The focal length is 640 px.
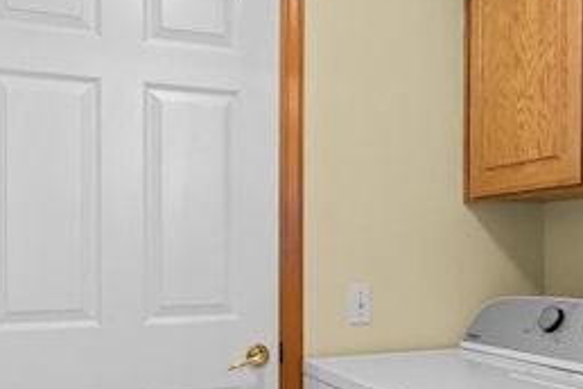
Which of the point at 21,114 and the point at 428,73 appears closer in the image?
the point at 21,114

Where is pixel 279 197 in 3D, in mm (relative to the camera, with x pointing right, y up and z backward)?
(-31, -19, -1834)

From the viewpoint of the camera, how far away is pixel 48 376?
62.3 inches

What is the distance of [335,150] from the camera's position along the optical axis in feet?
6.28

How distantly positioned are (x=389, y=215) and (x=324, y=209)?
8.6 inches

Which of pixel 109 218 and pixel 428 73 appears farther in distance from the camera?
pixel 428 73

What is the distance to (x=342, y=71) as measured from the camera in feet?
6.41

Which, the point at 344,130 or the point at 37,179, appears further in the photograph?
the point at 344,130

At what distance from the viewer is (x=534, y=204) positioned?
2.13 metres

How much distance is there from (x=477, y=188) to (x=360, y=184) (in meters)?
0.37

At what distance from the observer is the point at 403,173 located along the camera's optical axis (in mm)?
1982

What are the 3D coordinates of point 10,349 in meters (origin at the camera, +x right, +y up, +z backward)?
(-0.68, -0.38, -1.57)

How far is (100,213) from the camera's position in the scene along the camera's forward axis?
1.68 m

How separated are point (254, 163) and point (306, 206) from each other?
0.62 feet

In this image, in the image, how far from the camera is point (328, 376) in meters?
1.60

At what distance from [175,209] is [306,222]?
0.37 metres

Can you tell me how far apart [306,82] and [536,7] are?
65 cm

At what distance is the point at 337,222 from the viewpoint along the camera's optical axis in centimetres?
189

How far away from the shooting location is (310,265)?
1.84 metres

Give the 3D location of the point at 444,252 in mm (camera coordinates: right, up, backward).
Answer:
(485, -187, -1992)

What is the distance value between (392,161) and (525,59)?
0.46 m
